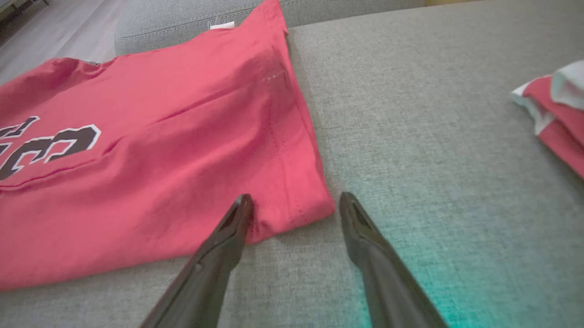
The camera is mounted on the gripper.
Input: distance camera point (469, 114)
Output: 4.6 inches
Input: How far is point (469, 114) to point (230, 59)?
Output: 6.6 inches
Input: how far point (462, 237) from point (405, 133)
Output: 2.2 inches
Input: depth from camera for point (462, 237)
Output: 3.4 inches
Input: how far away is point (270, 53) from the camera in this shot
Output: 4.8 inches
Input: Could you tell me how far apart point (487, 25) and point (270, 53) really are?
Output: 7.1 inches
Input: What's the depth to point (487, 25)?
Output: 6.6 inches
